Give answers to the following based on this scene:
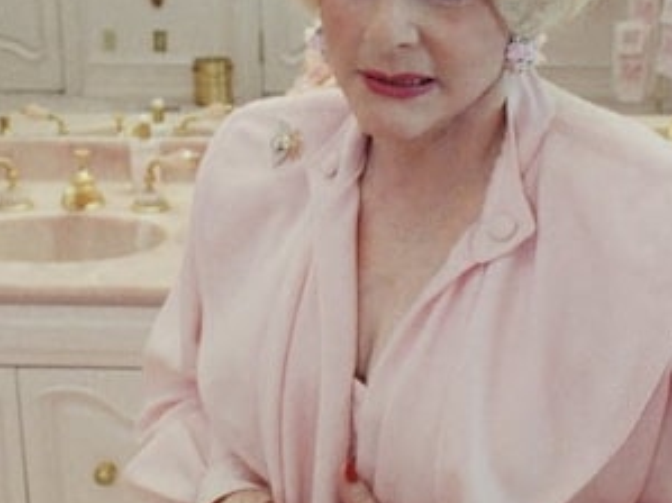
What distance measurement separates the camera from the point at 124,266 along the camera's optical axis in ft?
7.78

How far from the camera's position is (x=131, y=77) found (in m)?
2.68

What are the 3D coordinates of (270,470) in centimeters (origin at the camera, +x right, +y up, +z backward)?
(-6, -19, -116)

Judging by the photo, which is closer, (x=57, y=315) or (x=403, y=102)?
(x=403, y=102)

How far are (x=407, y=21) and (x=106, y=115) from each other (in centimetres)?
186

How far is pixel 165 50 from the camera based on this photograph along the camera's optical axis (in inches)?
104

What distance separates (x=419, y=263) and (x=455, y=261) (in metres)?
0.07

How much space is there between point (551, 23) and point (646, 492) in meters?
0.40

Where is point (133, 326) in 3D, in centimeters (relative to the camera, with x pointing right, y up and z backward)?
(-36, -13, -230)

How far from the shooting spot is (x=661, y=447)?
3.43ft

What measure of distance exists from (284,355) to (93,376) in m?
1.28

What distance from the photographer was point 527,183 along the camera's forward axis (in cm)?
108

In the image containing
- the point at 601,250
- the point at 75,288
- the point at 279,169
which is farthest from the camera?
the point at 75,288

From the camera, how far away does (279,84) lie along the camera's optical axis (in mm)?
2647

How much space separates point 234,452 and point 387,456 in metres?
0.20

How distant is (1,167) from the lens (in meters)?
2.79

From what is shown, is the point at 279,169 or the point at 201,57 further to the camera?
the point at 201,57

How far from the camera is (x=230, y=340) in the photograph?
1195mm

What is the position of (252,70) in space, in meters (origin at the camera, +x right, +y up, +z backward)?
(-0.17, 0.38, -2.63)

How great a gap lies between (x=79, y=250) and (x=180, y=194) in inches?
9.8

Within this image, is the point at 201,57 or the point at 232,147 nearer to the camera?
the point at 232,147

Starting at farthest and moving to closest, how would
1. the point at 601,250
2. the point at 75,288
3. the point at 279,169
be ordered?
the point at 75,288
the point at 279,169
the point at 601,250

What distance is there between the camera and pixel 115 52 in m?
2.66
